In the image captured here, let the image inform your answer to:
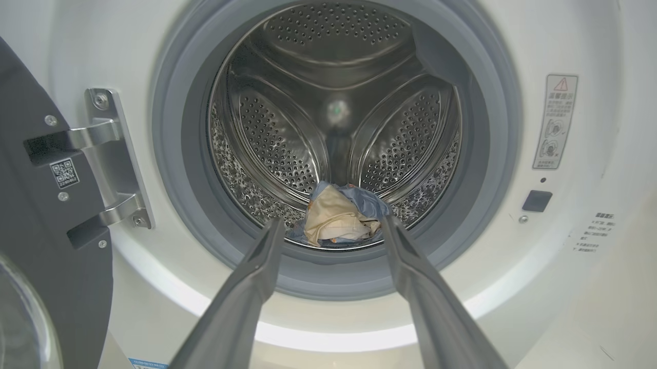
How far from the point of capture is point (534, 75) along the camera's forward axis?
6.88 inches

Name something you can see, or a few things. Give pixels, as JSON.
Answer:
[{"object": "washing machine door", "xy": [36, 215]}, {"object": "drum", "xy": [334, 77]}]

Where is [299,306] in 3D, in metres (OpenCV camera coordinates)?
(-0.035, 0.133, 0.301)

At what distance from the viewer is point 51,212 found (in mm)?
171

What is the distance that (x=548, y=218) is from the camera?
0.214m

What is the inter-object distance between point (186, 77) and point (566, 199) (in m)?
0.328

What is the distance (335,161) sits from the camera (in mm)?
581

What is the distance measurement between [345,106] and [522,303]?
437mm

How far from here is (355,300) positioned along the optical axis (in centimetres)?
29.2

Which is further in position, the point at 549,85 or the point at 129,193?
the point at 129,193

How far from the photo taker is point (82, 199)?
193mm

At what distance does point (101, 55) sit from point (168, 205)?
0.453 feet

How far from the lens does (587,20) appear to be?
0.155 meters

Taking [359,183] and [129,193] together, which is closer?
[129,193]

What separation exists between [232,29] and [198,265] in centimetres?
23.7

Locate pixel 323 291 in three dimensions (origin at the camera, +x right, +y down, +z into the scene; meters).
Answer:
(-0.005, 0.108, 0.285)

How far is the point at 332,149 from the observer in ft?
1.872
